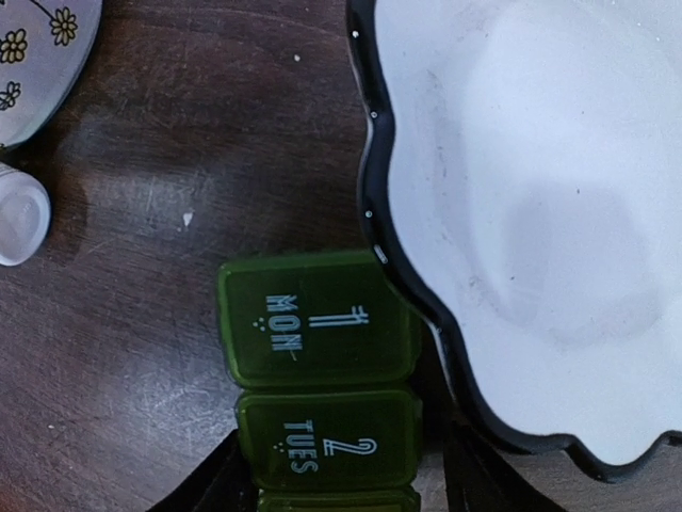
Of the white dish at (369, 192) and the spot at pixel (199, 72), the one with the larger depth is the spot at pixel (199, 72).
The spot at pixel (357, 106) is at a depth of 0.09 m.
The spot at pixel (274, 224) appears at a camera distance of 0.09 m.
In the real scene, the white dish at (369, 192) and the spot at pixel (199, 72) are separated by 0.08 m, point to point.
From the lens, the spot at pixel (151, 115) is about 0.09 m away.
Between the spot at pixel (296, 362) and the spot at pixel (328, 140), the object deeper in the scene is the spot at pixel (328, 140).
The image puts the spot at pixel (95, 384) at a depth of 0.10 m.
